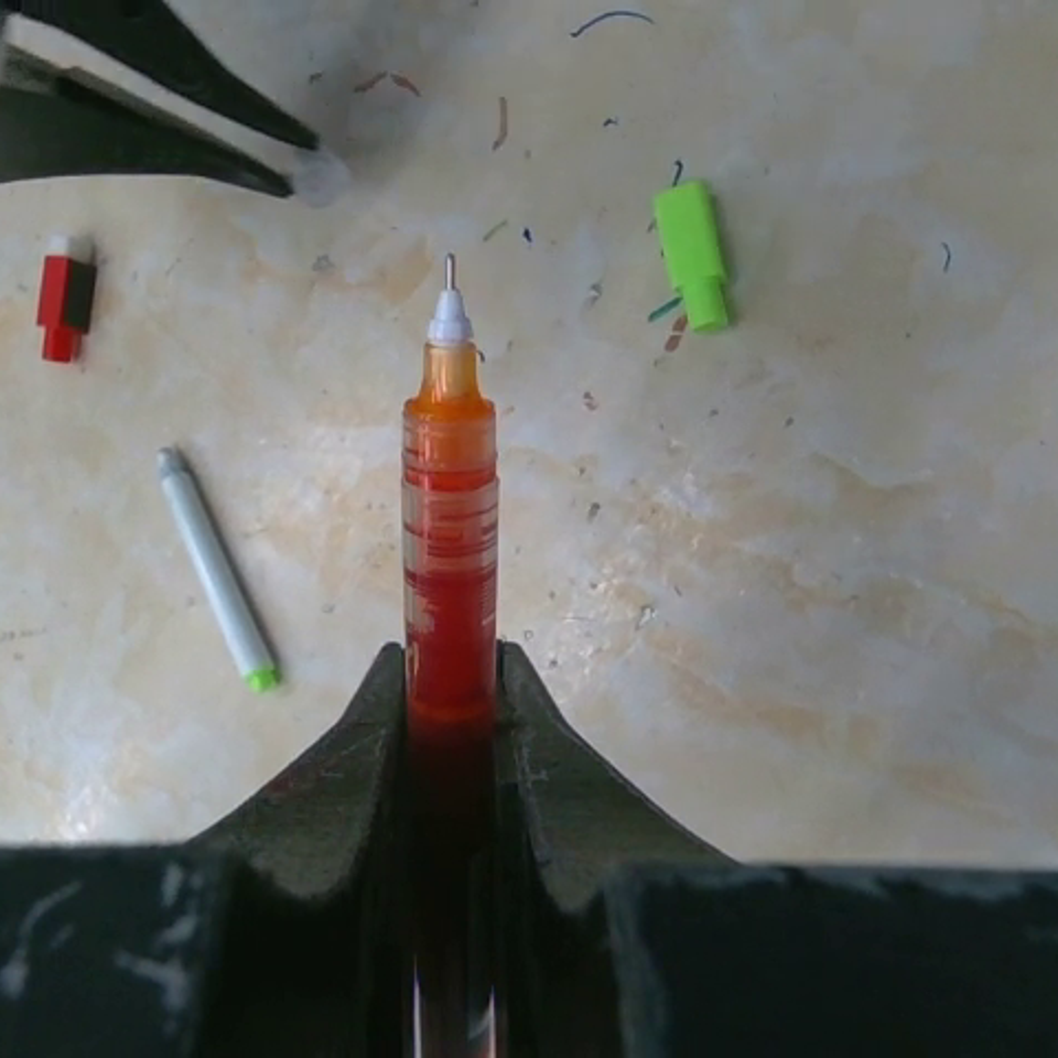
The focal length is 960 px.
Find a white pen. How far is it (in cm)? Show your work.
Location: (212, 567)
Opposite edges: (162, 448), (267, 688)
Size in the image = sqrt((267 - 162)^2 + (688 - 448)^2) = 262 px
True size: about 8.2 cm
Distance from the camera = focal length * true size / size in the image = 960 * 8.2 / 262 = 30.0 cm
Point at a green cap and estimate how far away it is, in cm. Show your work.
Location: (695, 254)
Opposite edges: (678, 184), (710, 331)
Size in the image = sqrt((710 - 678)^2 + (331 - 184)^2) = 150 px
True size: about 3.7 cm
Distance from the camera = focal length * true size / size in the image = 960 * 3.7 / 150 = 23.7 cm
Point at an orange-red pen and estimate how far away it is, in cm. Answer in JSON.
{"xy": [450, 497], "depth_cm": 9.3}
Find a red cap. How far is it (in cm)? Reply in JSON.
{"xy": [65, 294], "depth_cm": 30.7}
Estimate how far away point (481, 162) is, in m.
0.26
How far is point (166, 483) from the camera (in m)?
0.29
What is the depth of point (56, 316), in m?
0.31
